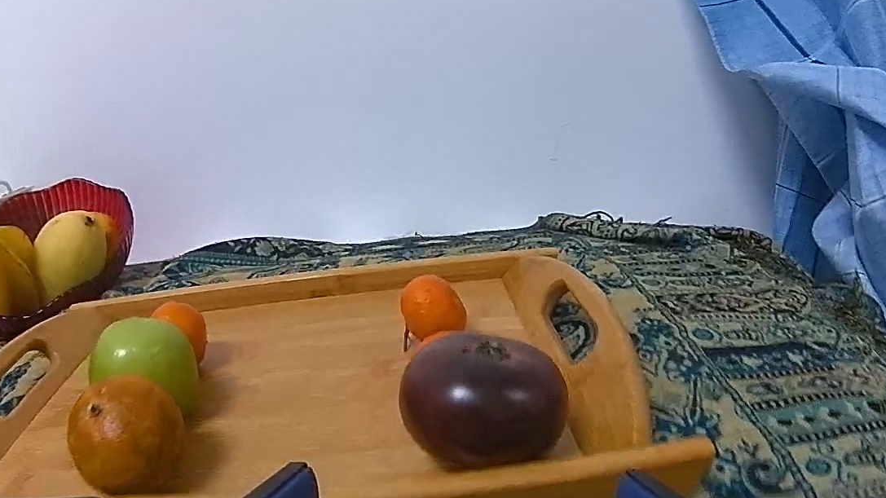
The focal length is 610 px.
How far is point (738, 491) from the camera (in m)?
0.229
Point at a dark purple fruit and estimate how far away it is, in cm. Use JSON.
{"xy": [483, 400], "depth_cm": 21.7}
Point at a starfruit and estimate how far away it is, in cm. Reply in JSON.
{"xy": [4, 280], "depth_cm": 43.4}
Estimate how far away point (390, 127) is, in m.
0.693
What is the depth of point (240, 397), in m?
0.311
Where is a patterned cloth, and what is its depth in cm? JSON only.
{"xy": [803, 378], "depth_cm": 30.9}
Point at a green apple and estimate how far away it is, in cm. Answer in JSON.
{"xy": [144, 358], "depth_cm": 26.0}
